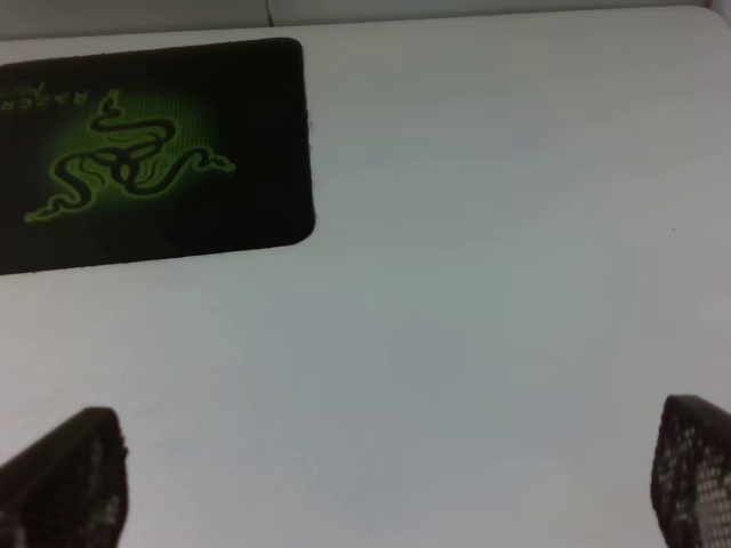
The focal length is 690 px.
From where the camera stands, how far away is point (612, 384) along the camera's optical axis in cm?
41.0

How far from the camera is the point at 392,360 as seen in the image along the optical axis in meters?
0.425

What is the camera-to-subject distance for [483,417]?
0.400 metres

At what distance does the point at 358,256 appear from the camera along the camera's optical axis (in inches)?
18.76

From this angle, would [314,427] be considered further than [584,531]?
Yes

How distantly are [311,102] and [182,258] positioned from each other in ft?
0.605

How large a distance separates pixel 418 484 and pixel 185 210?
26.1 centimetres

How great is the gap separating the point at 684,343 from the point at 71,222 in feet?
1.378

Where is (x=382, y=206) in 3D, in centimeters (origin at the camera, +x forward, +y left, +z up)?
(50.5, -1.0, 5.0)

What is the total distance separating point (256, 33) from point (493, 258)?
33.0 cm

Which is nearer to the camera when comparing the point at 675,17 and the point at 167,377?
the point at 167,377

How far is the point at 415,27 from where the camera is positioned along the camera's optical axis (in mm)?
638

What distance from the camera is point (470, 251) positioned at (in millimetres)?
474

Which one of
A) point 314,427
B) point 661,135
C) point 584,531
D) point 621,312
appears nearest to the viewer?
point 584,531

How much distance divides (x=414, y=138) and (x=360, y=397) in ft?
0.752

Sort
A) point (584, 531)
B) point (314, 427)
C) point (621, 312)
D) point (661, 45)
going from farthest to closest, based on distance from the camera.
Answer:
1. point (661, 45)
2. point (621, 312)
3. point (314, 427)
4. point (584, 531)

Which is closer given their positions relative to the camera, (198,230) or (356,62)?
(198,230)

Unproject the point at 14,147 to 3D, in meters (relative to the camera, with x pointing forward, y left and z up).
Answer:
(0.556, 0.280, 0.100)

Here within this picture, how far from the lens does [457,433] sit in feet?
1.294

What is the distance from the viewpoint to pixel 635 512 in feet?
1.197

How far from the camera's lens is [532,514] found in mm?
365

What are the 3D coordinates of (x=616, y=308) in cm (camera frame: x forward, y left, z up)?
(44.1, -15.6, -2.1)

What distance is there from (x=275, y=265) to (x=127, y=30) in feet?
1.056
